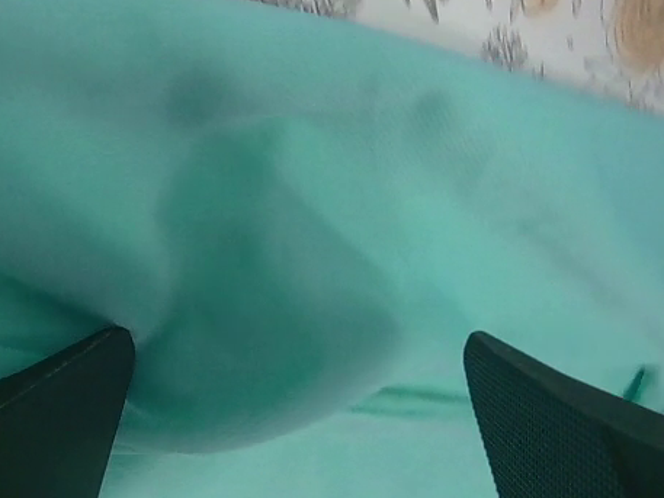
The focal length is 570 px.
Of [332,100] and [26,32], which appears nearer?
[26,32]

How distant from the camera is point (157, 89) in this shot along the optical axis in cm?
12.3

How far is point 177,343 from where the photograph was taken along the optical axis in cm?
14.8

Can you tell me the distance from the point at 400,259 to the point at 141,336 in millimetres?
77

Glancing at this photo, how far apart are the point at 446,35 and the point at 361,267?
0.067 m

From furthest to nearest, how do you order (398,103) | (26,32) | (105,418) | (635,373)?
1. (635,373)
2. (398,103)
3. (105,418)
4. (26,32)

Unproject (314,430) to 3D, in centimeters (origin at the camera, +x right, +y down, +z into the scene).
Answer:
(-0.6, 6.0, 18.6)

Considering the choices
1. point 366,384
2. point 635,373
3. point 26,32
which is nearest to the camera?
point 26,32

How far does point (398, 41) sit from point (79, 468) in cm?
12.4

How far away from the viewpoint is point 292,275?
0.152 m

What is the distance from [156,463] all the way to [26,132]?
0.318 ft

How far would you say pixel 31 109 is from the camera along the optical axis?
112 millimetres

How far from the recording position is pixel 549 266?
0.688 ft

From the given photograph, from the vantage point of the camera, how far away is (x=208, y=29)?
0.121 meters

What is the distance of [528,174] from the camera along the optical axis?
184mm

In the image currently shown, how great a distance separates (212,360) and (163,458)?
0.034 m

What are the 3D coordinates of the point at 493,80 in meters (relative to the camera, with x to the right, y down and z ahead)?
(0.045, -0.047, 0.164)

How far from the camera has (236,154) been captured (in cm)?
13.7

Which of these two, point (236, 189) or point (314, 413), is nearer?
point (236, 189)

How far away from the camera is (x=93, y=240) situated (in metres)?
0.126

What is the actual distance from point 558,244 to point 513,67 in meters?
0.068

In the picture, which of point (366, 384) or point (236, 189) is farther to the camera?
point (366, 384)

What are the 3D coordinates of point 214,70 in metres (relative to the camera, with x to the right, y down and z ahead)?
(-0.026, -0.039, 0.125)
